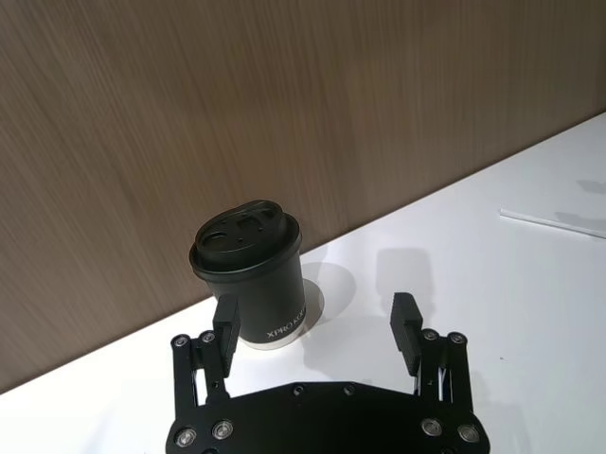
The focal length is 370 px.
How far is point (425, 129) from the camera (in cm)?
44.8
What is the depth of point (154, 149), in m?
0.32
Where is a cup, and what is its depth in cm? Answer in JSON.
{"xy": [251, 274], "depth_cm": 26.1}
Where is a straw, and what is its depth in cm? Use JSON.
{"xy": [554, 222], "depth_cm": 38.1}
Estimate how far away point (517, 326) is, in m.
0.28
